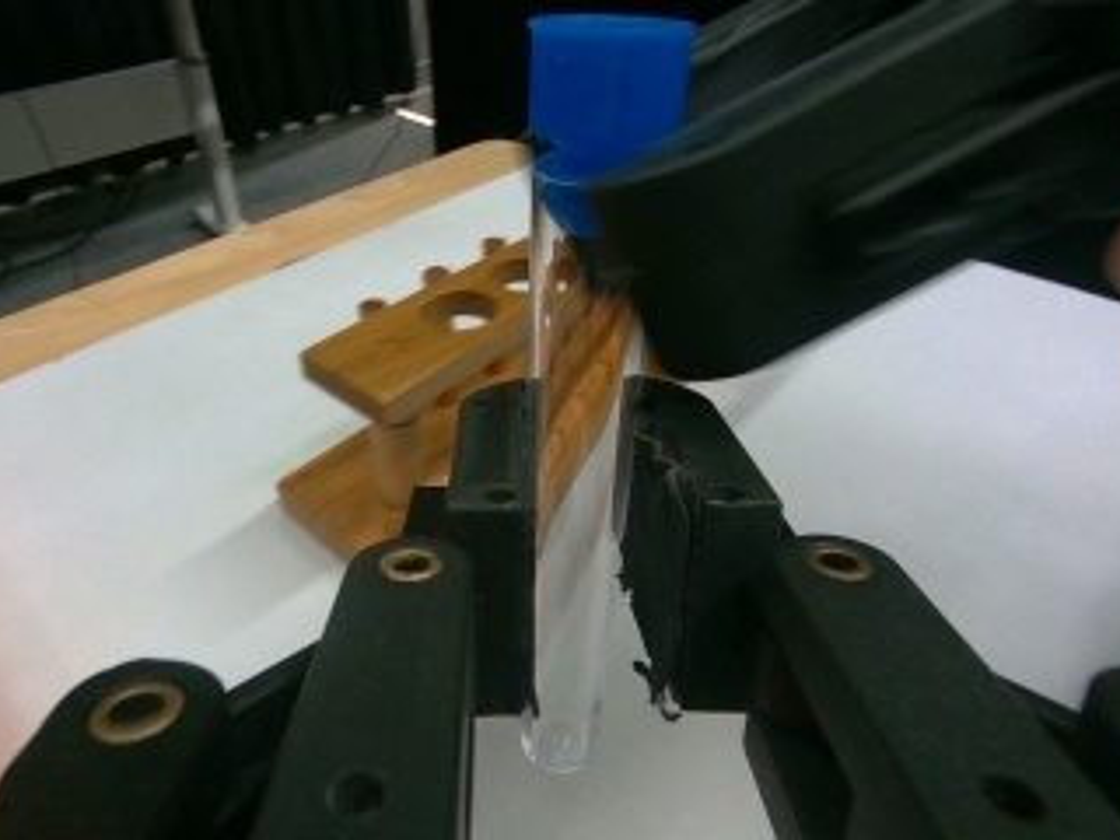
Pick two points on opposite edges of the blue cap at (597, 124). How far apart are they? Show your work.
True span ≈ 1.3 cm
Edges: (530, 124), (680, 124)
Apparent span = 680 - 530 = 150 px
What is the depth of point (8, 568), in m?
0.257
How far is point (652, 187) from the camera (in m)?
0.068
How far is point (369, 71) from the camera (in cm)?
241.3
